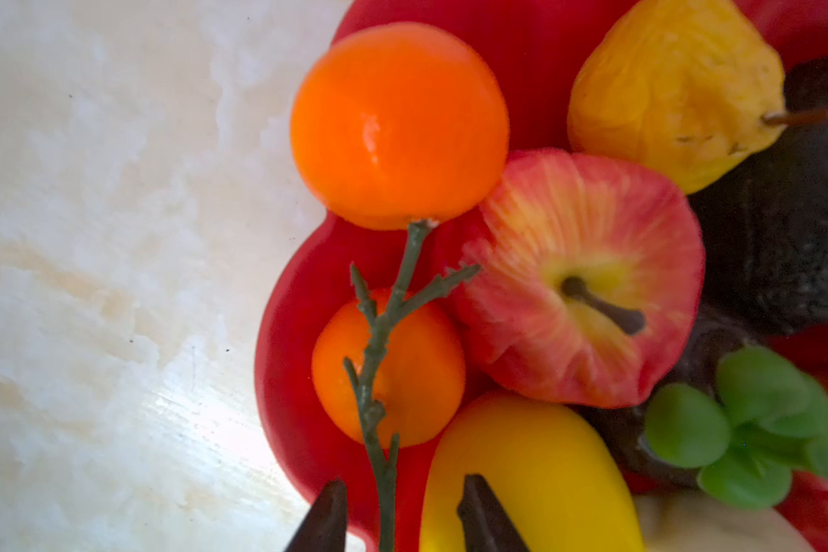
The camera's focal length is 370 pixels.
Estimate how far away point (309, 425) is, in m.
0.106
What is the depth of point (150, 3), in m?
0.126
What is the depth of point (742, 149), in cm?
9.0
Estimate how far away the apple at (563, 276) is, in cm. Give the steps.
Physical size ≈ 5.4 cm
Edges: (543, 399), (584, 155)
Size in the image = √((584 - 543)² + (399 - 155)²) = 247 px
Distance from the camera = focal length · physical size / size in the image = 370 · 5.4 / 247 = 8.1 cm
